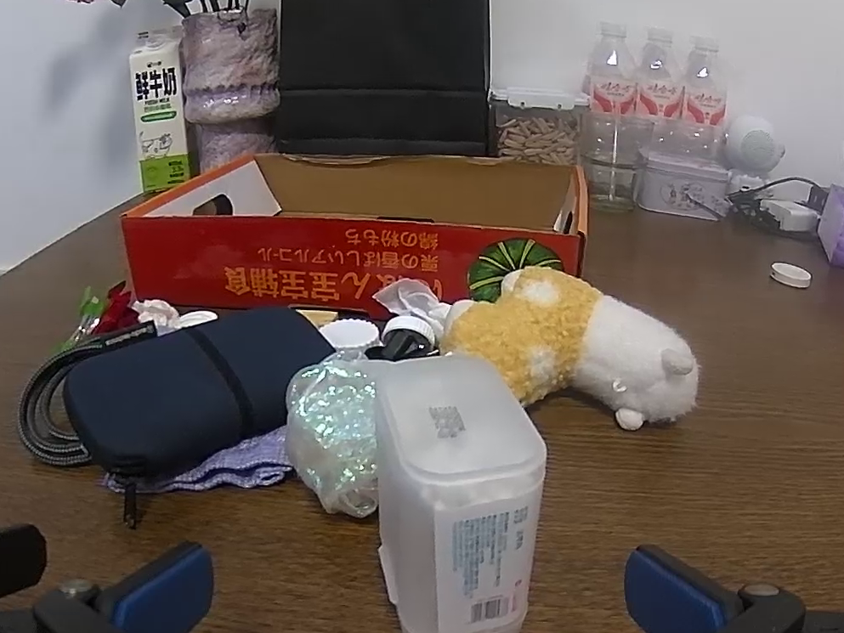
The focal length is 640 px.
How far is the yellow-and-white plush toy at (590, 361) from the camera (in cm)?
33.5
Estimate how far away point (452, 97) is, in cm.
69.1
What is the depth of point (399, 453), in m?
0.176
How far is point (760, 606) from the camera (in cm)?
8.1
